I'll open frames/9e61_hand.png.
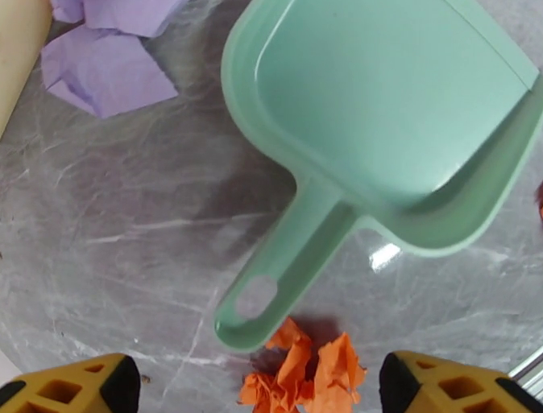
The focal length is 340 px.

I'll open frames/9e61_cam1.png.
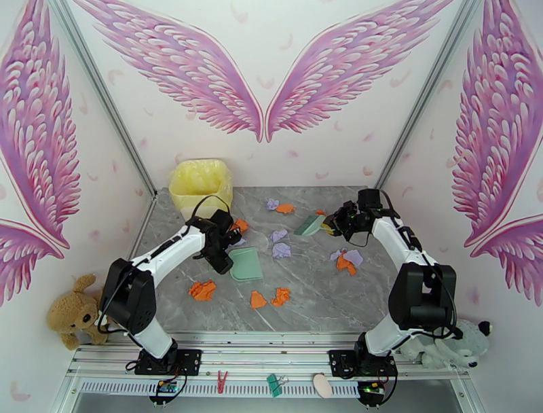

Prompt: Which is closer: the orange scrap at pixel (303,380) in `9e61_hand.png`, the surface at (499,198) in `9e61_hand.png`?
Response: the surface at (499,198) in `9e61_hand.png`

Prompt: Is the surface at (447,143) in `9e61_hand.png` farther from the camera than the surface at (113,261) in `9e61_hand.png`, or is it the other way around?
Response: the surface at (113,261) in `9e61_hand.png`

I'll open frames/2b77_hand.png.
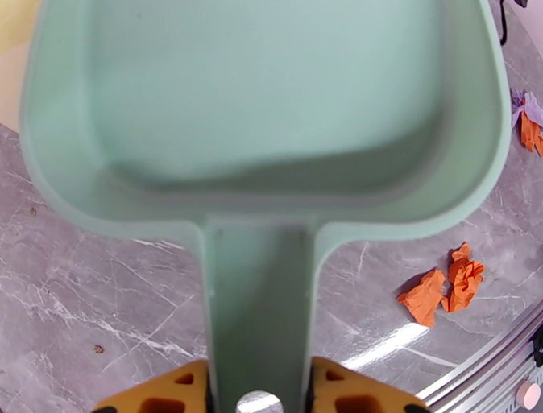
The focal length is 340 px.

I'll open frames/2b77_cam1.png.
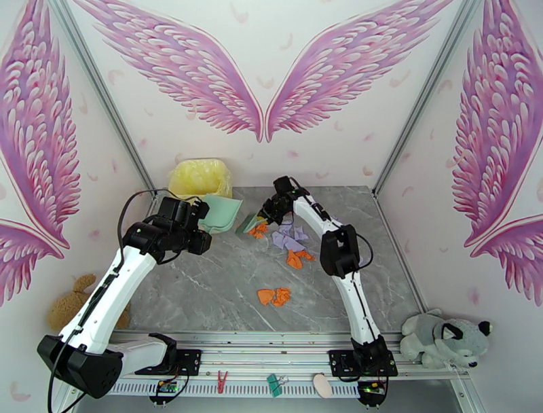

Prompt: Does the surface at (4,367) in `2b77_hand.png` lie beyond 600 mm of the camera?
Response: no

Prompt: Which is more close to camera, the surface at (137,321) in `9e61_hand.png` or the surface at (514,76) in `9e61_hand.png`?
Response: the surface at (514,76) in `9e61_hand.png`

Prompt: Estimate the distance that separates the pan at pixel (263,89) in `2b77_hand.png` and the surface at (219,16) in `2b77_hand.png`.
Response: roughly 30 mm

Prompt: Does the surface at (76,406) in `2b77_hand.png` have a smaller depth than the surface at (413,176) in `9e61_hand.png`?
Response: no

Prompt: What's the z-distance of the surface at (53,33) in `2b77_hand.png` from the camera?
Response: roughly 75 mm

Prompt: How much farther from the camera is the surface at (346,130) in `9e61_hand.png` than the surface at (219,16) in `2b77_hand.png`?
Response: 59 mm

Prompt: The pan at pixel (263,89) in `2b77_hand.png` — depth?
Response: roughly 97 mm

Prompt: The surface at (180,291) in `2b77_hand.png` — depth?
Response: roughly 318 mm

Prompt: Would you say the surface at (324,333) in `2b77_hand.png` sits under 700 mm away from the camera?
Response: yes

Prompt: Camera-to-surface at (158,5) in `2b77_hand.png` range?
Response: roughly 93 mm

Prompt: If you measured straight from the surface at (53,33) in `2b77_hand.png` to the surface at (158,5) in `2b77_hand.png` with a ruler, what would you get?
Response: roughly 37 mm

